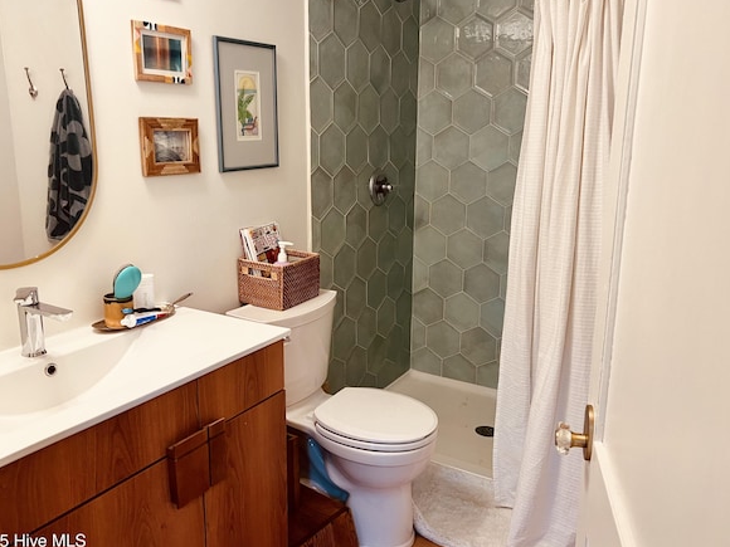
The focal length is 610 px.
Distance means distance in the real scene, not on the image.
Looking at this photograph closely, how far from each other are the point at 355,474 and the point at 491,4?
222 cm

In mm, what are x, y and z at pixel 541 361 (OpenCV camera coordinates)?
(608, 303, 2112)

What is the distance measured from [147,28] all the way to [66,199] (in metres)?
0.54

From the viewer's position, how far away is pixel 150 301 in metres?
1.78

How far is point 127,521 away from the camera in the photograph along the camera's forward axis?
1327mm

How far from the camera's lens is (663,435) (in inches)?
25.3

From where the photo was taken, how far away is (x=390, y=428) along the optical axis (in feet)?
6.72

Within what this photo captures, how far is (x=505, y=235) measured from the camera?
3102 millimetres

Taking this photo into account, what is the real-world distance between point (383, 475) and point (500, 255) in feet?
4.81

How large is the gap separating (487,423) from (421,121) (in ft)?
5.22

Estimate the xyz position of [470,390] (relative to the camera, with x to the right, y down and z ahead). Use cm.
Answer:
(57, 64, 335)

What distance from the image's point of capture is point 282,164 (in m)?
2.31

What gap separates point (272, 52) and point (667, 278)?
183 cm

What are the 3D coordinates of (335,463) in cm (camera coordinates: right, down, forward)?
(-10, 67, 217)

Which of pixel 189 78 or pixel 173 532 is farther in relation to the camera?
pixel 189 78

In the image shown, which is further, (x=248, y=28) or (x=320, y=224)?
(x=320, y=224)

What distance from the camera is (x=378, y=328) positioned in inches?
122

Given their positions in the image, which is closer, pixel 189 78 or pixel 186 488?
pixel 186 488

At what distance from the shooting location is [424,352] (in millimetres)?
3479

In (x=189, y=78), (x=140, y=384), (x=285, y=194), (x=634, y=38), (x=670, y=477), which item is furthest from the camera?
(x=285, y=194)

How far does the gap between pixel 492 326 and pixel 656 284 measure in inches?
101

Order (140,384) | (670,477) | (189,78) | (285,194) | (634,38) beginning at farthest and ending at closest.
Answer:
(285,194) → (189,78) → (140,384) → (634,38) → (670,477)

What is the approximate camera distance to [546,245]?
2057 mm
